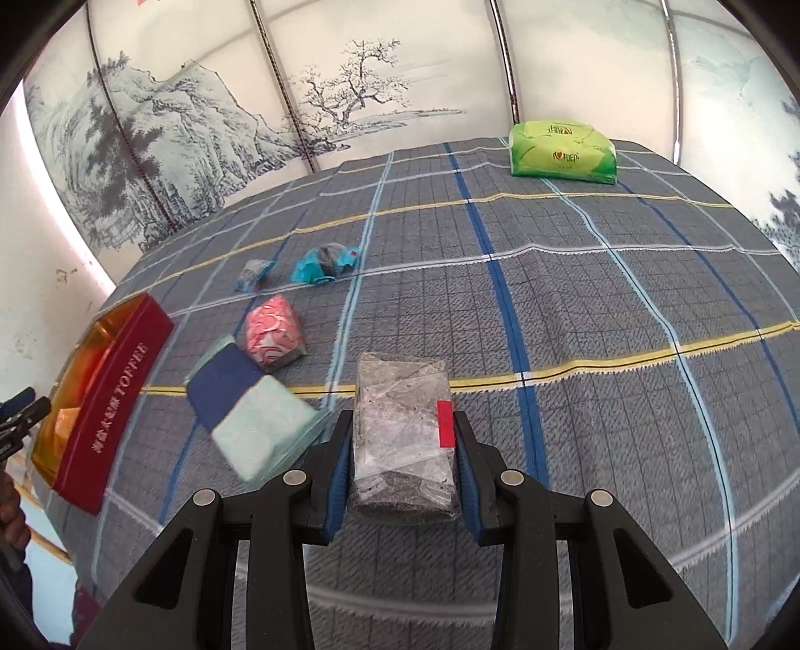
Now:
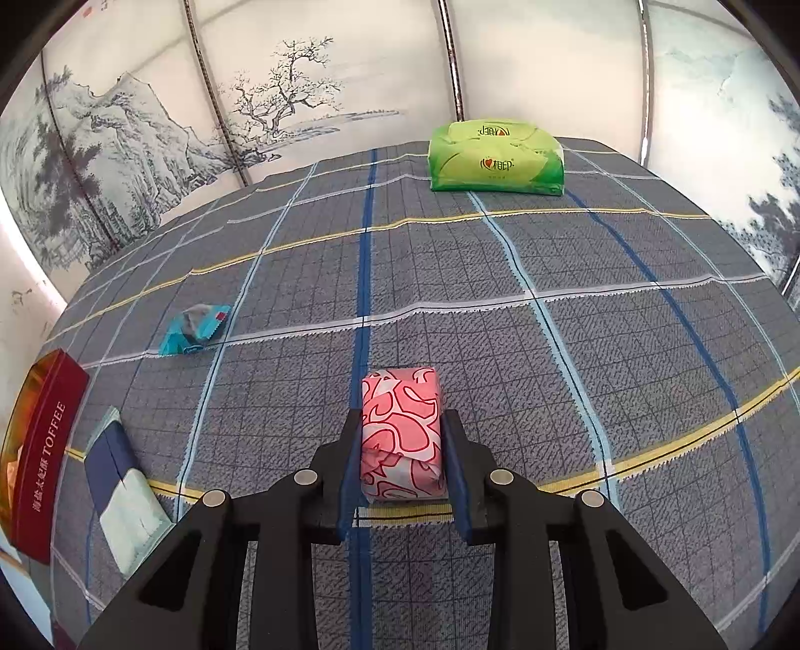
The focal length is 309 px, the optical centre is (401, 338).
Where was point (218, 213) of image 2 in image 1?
[300, 191]
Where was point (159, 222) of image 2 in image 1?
[222, 204]
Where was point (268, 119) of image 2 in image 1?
[338, 111]
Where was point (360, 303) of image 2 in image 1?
[483, 246]
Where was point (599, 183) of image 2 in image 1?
[642, 177]
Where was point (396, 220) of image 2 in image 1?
[492, 194]
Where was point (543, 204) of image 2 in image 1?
[602, 190]
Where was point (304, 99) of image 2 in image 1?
[373, 95]
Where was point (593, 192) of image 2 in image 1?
[638, 183]
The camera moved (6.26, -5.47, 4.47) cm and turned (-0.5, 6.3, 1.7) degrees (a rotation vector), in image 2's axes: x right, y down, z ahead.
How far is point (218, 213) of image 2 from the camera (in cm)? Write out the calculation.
In image 1: (300, 191)
Lens distortion: too large to triangulate
Depth by eye ≈ 40.2 cm
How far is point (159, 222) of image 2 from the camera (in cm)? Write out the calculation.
In image 1: (222, 204)
Lens distortion: too large to triangulate
Depth by eye ≈ 59.0 cm
